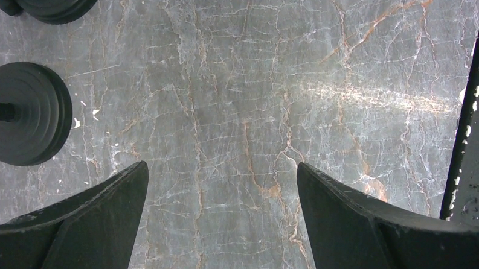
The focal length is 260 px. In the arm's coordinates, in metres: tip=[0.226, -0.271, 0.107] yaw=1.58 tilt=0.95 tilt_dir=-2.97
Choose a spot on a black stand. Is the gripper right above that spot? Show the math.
Black stand: at (22, 123)
Spot straight below the gripper: (247, 161)
Offset right in the picture ≈ -0.231 m
Offset up in the picture ≈ 0.038 m
Picture right, in the arm's axes = (cos(yaw), sin(yaw)) = (cos(1.58), sin(1.58)) = (-0.009, 1.000)
Picture up, in the arm's axes = (-sin(yaw), cos(yaw)) = (-1.000, -0.009)
Move = offset right × picture right + offset up × picture up = -0.231 × (-0.009, 1.000) + 0.038 × (-1.000, -0.009) = (-0.036, -0.231) m
Target = tip + move = (0.226, -0.271) + (-0.036, -0.231) = (0.190, -0.502) m
Length of the move = √((-0.036)² + (-0.231)²) = 0.234 m
Lined up (within 0.02 m)? 0.234 ≥ 0.02, so no
